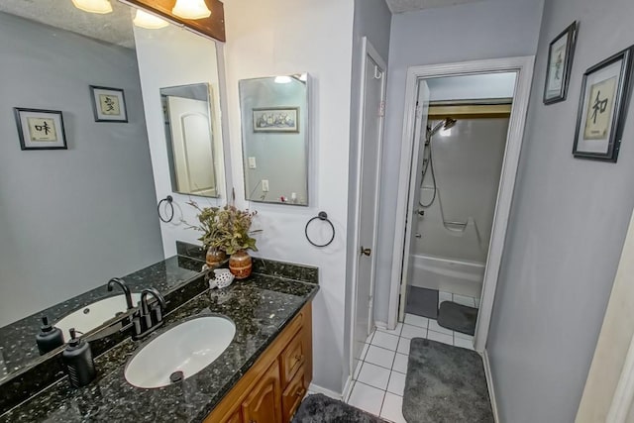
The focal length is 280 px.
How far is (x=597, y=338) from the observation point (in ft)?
2.50

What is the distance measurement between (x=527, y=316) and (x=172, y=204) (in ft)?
5.96

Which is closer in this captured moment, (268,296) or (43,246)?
(43,246)

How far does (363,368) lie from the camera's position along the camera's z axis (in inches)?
82.2

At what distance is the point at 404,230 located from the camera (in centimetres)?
227

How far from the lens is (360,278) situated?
1891 mm

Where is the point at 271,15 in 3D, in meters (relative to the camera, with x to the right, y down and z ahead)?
(-0.22, -0.97, 1.41)

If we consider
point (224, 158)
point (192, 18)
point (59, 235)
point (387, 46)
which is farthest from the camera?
point (387, 46)

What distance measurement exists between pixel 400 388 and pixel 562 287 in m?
1.32

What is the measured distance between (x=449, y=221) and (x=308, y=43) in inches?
107

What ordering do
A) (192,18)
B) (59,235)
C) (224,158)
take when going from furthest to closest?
(224,158) → (192,18) → (59,235)

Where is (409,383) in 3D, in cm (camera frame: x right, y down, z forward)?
(63, 118, 194)

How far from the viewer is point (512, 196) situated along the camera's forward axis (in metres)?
1.91

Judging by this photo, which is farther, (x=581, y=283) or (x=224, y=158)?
(x=224, y=158)

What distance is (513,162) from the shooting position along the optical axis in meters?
1.88

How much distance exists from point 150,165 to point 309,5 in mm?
1048

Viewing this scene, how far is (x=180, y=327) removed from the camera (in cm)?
126

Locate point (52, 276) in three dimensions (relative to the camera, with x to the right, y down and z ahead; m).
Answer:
(-0.92, 0.23, 0.98)

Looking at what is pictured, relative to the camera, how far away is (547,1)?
5.19 feet

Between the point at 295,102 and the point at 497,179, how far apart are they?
8.75ft

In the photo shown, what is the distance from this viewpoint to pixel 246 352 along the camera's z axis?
1088 millimetres

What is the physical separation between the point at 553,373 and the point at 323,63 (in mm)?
1567

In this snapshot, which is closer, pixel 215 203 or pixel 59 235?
pixel 59 235
